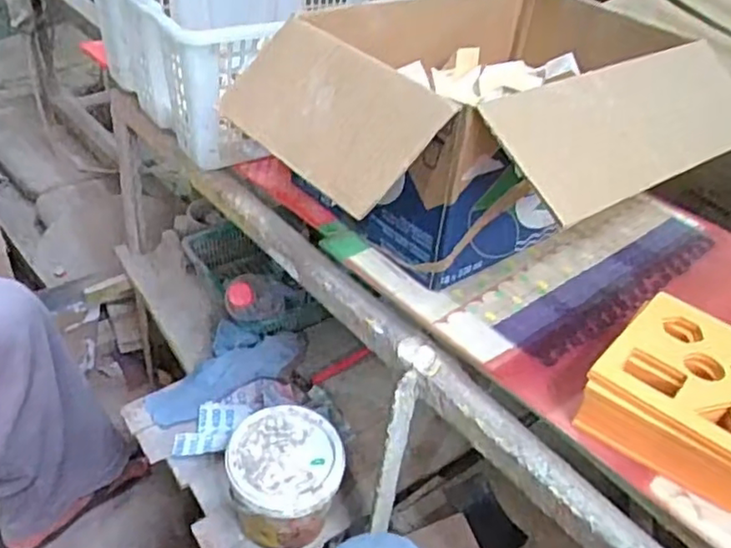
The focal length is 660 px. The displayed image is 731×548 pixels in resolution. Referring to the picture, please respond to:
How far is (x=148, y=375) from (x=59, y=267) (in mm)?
366

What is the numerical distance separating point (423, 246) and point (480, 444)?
0.184 m

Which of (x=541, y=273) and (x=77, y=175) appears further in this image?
(x=77, y=175)

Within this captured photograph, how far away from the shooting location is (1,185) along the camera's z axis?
67.37 inches

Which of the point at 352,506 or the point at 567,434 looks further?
the point at 352,506

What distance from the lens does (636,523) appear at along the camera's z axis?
48.8 cm

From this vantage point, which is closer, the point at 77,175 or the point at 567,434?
the point at 567,434

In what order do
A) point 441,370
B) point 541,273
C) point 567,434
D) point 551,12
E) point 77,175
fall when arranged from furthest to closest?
1. point 77,175
2. point 551,12
3. point 541,273
4. point 441,370
5. point 567,434

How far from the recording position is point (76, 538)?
1.034m

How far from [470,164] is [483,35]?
15.01 inches

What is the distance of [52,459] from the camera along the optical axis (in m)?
0.891

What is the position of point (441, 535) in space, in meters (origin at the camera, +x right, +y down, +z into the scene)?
(0.089, 0.306, 0.763)

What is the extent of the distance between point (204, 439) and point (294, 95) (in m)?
0.489

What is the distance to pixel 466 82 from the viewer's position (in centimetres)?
75.2

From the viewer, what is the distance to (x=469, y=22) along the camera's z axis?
2.781 feet

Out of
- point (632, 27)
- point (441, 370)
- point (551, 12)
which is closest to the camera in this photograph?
point (441, 370)

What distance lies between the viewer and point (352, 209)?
0.512m

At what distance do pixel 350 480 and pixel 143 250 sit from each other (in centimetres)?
56.0

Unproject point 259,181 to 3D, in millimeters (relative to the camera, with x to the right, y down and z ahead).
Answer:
(-125, -109, 774)

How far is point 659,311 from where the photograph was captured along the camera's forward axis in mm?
557

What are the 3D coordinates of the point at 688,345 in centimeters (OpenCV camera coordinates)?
(26.1, 5.8, 53.3)

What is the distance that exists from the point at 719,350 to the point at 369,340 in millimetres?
299

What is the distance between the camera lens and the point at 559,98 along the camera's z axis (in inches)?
22.26
